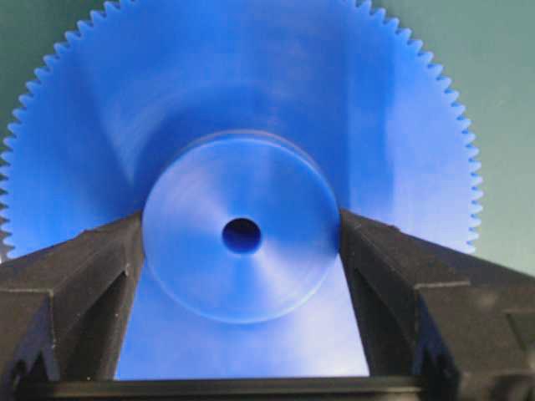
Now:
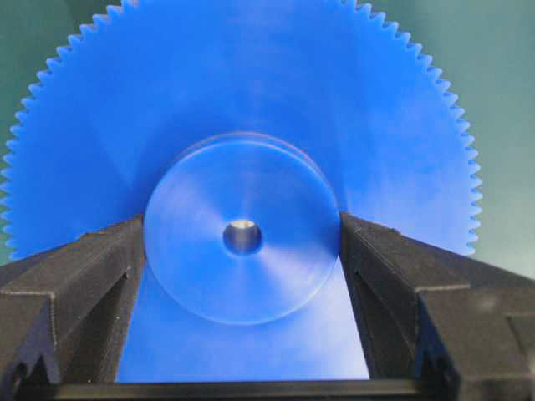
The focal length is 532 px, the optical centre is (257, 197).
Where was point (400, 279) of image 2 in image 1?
on the gripper
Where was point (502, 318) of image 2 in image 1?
on the gripper
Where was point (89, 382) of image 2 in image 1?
on the gripper
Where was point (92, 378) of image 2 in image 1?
on the gripper
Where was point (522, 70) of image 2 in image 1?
out of view
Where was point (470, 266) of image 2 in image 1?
on the gripper
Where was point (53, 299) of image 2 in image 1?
on the gripper
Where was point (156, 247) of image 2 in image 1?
moved
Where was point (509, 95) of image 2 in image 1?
out of view
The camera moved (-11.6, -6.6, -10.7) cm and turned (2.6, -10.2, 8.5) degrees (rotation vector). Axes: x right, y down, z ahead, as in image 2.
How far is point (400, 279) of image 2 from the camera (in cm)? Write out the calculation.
Match in image 1: it moves with the camera, so can't triangulate
Depth ≈ 10.5 cm
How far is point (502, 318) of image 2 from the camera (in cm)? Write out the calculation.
Match in image 1: it moves with the camera, so can't triangulate
Depth ≈ 8.8 cm
